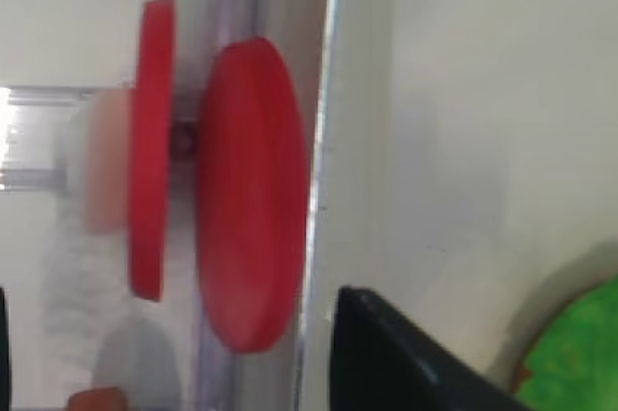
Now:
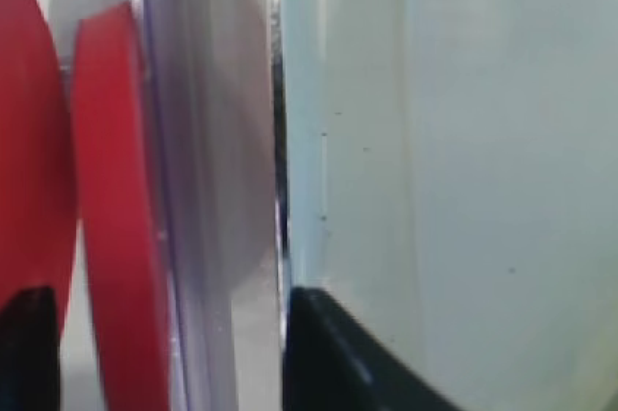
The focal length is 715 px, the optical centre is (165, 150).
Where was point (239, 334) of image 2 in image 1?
hidden
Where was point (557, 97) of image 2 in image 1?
[469, 133]
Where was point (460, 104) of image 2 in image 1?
[410, 134]
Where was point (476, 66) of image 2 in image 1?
[421, 109]
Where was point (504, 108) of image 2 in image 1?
[437, 138]
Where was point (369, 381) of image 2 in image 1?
on the gripper
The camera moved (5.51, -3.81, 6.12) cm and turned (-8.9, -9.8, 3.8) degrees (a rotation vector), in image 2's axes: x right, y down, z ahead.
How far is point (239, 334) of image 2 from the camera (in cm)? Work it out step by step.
In image 1: hidden, so can't triangulate
Depth by eye: about 18.4 cm
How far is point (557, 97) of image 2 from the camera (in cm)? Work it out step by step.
In image 1: (469, 133)
Lens distortion: small
Corrected for the turn = (469, 133) rotated by (8.9, 9.8, -3.8) degrees = (628, -14)
Shift in y = -14 - 97 = -111 px
Pixels from centre = -14 - 150 = -164 px
Depth = (focal length * move down - pixels from centre * move ahead) / shift = (715 * (-3.81) - (-164) * 6.12) / (-111) = (-2724.15 - (-1003.68)) / (-111) = -1720.47 / (-111) = 15.5 cm
